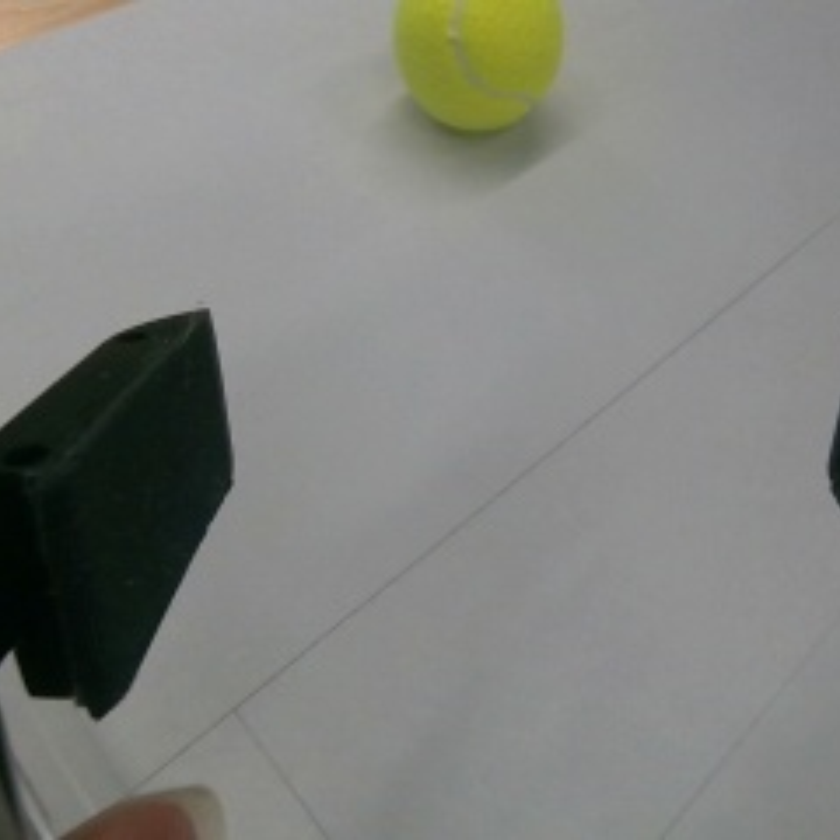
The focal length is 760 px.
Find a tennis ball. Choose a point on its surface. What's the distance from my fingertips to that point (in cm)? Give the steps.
Where the fingertips would meet: pixel (516, 387), depth ≈ 10.8 cm
Tennis ball: pixel (474, 43), depth ≈ 27.2 cm
Ahead = object depth - fingertip depth = 27.2 - 10.8 = 16.4 cm
Right of the fingertips ≈ -0.8 cm
Down from the fingertips ≈ -13.1 cm
Total distance = √(ahead² + right² + down²) = √(16.4² + (-0.8)² + (-13.1)²) = 21.0 cm
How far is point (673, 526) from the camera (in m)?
0.228
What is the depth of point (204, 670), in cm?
19.2
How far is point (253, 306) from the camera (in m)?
0.259
